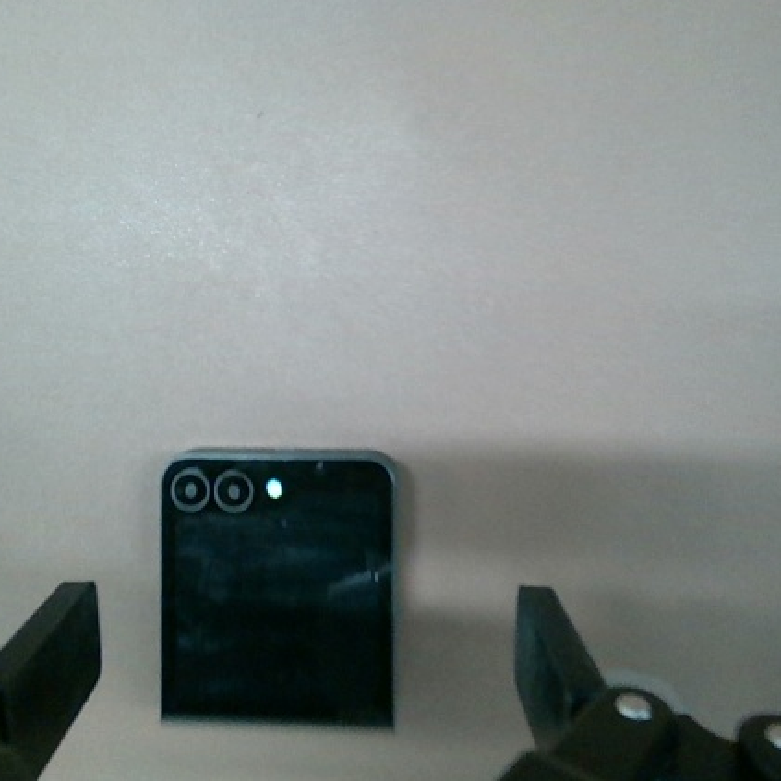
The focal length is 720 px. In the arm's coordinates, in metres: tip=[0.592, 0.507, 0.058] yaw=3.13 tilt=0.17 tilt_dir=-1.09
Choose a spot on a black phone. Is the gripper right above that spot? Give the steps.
Black phone: pixel (277, 593)
Spot straight below the gripper: (337, 549)
Error right in the picture ≈ -0.018 m
Error up in the picture ≈ -0.014 m
Picture right, in the arm's axes = (cos(yaw), sin(yaw)) = (cos(3.13), sin(3.13)) = (-1.000, 0.012)
Picture up, in the arm's axes = (-sin(yaw), cos(yaw)) = (-0.012, -1.000)
Move = error right * picture right + error up * picture up = -0.018 * (-1.000, 0.012) + (-0.014) * (-0.012, -1.000) = (0.018, 0.014) m
New position = tip + move = (0.592, 0.507) + (0.018, 0.014) = (0.610, 0.521) m
Distance to move = sqrt(0.018^2 + 0.014^2) = 0.023 m
Lined up (within 0.02 m)? 0.023 >= 0.02, so no
